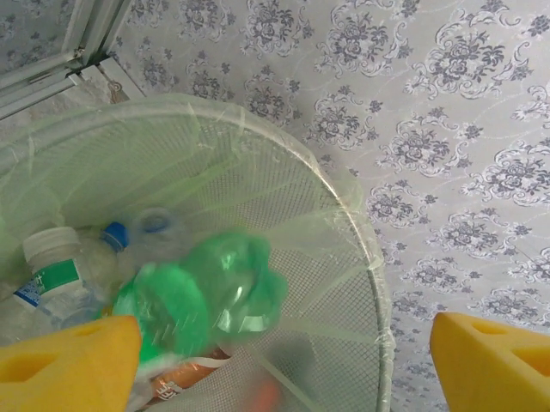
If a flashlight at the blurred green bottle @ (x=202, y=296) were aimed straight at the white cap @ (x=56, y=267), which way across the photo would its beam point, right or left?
left
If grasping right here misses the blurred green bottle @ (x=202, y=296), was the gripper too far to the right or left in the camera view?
right
